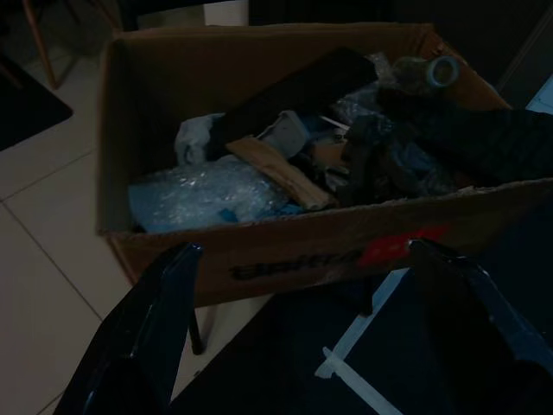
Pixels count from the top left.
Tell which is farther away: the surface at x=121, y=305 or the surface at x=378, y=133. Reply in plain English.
The surface at x=378, y=133, by depth.
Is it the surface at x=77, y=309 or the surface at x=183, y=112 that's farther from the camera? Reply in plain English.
The surface at x=77, y=309, I'd say.
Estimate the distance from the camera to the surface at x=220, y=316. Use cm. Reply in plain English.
I'd say 84.8 cm.
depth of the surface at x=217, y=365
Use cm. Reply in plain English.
I'd say 78.4 cm.
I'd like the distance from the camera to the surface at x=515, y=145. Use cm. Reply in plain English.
39.4 cm.
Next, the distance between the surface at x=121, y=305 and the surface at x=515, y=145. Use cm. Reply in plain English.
It's about 44.3 cm.
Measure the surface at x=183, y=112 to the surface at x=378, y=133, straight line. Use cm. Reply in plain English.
Close to 32.5 cm.
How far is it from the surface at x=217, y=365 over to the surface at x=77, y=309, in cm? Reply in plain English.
About 35.5 cm apart.
